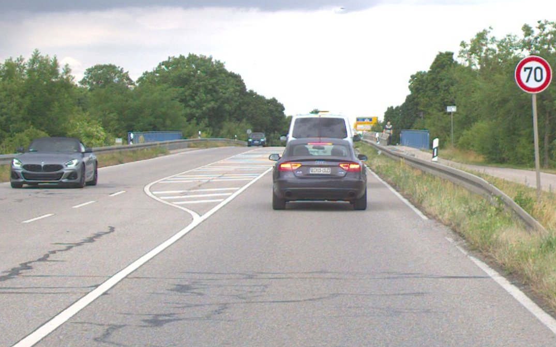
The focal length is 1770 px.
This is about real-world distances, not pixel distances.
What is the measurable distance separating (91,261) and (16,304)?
4.91 metres

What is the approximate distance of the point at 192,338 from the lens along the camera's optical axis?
13.1m

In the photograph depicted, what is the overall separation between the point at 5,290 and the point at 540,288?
5041 millimetres

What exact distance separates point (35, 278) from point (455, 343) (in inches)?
251

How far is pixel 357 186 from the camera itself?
3313cm

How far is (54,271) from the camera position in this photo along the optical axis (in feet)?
61.1

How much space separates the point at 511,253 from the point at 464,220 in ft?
25.8

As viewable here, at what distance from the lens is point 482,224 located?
1017 inches

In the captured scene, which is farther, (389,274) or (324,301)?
(389,274)

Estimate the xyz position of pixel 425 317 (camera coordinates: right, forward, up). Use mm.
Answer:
(1208, 14501, -1173)

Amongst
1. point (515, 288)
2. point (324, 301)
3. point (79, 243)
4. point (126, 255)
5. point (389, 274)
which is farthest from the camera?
point (79, 243)

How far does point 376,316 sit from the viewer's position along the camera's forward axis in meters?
14.6

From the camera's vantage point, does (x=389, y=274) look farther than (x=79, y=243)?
No

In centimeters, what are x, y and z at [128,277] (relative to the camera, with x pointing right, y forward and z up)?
(-151, 1796, -104)

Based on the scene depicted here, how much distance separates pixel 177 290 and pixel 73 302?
1337 millimetres

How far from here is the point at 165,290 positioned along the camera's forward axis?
16726mm

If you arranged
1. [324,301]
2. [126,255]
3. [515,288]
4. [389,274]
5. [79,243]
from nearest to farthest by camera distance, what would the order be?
[324,301] → [515,288] → [389,274] → [126,255] → [79,243]

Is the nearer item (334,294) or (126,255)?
(334,294)

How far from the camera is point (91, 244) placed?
23406 mm

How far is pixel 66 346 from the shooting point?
1251cm

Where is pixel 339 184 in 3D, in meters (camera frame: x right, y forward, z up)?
(1.15, 33.15, -0.19)

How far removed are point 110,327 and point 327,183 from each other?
1963cm

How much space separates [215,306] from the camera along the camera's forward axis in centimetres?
1523
